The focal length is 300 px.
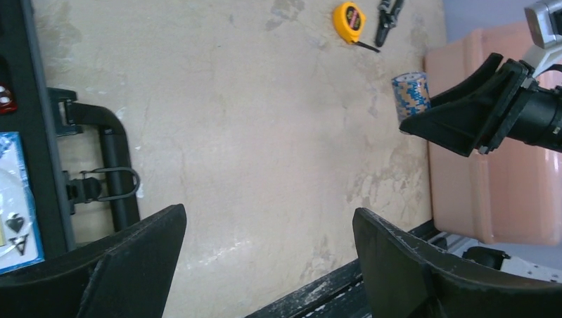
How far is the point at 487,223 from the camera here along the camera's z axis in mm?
576

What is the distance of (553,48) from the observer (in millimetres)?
281

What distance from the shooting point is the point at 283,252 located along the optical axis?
1.358 ft

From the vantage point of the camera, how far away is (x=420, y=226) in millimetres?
641

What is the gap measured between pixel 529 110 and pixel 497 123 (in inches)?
1.19

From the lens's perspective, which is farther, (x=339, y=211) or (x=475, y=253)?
(x=475, y=253)

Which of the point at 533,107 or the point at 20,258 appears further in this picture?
the point at 533,107

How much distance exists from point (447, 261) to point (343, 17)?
48.0cm

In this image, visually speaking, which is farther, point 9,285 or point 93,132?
point 93,132

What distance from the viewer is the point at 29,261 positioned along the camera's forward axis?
203 millimetres

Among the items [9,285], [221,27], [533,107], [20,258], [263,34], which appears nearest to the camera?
[9,285]

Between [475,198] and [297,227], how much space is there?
15.48 inches

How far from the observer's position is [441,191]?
65.1 centimetres

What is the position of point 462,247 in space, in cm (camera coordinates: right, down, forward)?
(44.7, 21.7, 73.5)

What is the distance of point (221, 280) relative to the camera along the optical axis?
35.6 cm

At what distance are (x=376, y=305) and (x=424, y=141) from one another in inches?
24.89

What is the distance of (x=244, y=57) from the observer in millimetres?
389

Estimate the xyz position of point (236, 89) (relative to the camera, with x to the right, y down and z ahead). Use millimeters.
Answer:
(-55, -86, 380)

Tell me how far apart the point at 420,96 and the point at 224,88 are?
0.23 metres

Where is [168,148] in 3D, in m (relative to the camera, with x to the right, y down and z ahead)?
(-0.120, -0.012, 0.325)

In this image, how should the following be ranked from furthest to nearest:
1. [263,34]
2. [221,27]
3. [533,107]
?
1. [263,34]
2. [221,27]
3. [533,107]

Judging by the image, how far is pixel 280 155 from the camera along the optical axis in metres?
0.42

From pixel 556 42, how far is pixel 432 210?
462mm
